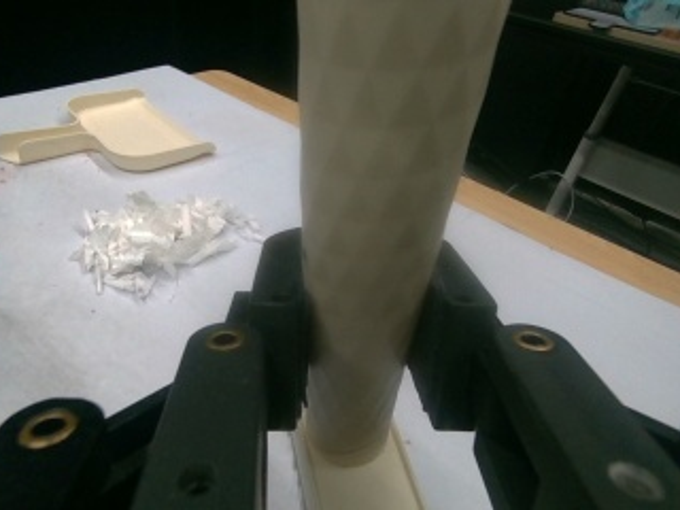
How much distance lies between the spot at pixel <523, 171> and the brush handle at <385, 190>, point to point?
A: 115.0 cm
B: 189.4 cm
C: 312.0 cm
B
Could you estimate how far the brush handle at <385, 190> is from the camera?
A: 6.6 cm
B: 60.1 cm
C: 13.8 cm
D: 28.8 cm
A
In terms of depth, which comes first from the camera: the spot at pixel <517, 400> or the spot at pixel <678, 107>?
A: the spot at pixel <517, 400>
B: the spot at pixel <678, 107>
A
